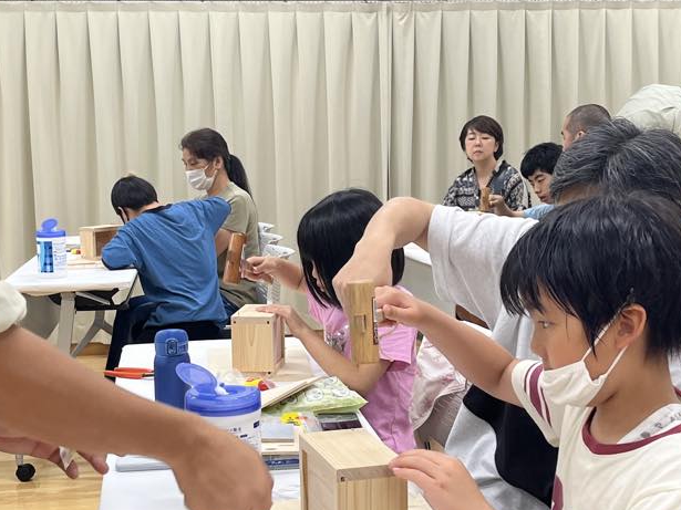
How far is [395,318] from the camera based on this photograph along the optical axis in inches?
65.1

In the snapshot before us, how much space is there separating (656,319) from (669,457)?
173 millimetres

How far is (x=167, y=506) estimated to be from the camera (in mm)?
1408

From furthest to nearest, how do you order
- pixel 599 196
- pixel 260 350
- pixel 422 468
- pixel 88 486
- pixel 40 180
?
pixel 40 180
pixel 88 486
pixel 260 350
pixel 599 196
pixel 422 468

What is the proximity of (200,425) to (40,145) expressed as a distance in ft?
17.0

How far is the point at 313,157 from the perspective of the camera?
6325 millimetres

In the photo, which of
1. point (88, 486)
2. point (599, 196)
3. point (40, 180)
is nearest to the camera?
point (599, 196)

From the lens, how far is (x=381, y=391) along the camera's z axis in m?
2.22

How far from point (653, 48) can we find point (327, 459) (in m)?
6.08

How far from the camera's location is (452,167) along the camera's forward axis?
21.3 feet

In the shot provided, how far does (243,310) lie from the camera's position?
2229 millimetres

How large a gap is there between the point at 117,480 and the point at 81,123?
15.5ft

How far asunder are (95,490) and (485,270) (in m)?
2.12

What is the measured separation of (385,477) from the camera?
3.85 feet

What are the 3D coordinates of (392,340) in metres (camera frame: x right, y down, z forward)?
(0.12, 0.19, 2.26)

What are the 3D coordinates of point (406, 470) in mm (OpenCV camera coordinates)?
(76, 254, 1163)

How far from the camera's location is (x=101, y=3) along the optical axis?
589 cm

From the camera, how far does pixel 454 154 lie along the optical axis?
256 inches

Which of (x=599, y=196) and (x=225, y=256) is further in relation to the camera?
(x=225, y=256)

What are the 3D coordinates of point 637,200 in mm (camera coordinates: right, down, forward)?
(385, -72, 1324)

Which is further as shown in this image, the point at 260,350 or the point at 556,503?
the point at 260,350

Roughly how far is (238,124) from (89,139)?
3.12 ft

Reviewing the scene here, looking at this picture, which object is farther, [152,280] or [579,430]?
[152,280]
